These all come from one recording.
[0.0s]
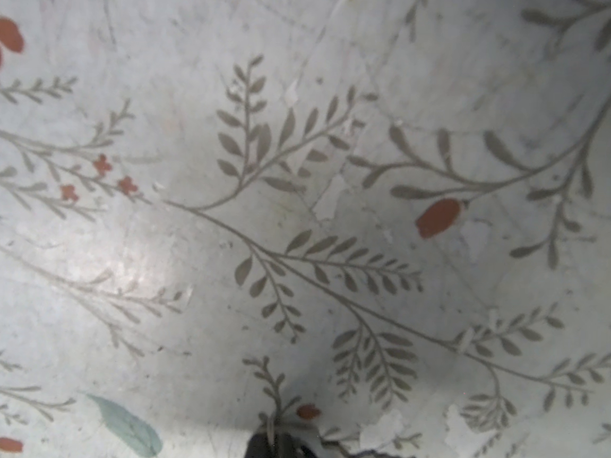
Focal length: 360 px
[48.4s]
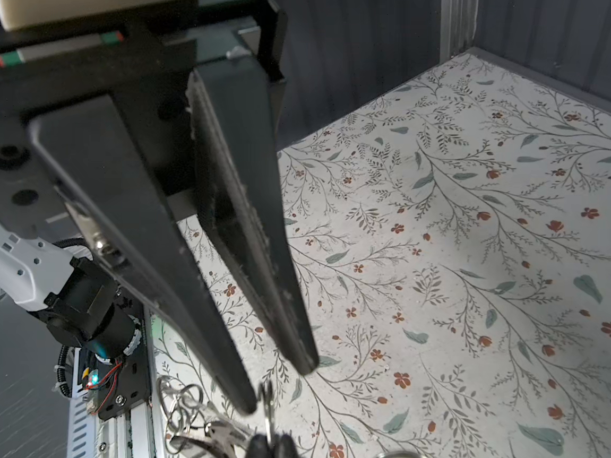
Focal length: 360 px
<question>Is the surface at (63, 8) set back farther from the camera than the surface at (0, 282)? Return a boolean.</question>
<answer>false</answer>
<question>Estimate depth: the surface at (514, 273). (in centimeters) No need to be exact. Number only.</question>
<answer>43</answer>
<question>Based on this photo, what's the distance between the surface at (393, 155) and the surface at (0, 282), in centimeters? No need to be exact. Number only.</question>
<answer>55</answer>
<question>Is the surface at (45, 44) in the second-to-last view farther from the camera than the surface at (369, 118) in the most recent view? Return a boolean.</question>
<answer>false</answer>
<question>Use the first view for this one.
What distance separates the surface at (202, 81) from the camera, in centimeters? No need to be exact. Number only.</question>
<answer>7</answer>
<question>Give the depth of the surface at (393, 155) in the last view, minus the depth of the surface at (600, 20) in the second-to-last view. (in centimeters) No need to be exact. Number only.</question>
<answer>52</answer>
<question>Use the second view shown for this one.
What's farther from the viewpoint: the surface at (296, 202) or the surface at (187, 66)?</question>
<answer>surface at (296, 202)</answer>
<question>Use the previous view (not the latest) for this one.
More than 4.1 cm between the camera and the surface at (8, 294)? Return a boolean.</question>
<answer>true</answer>
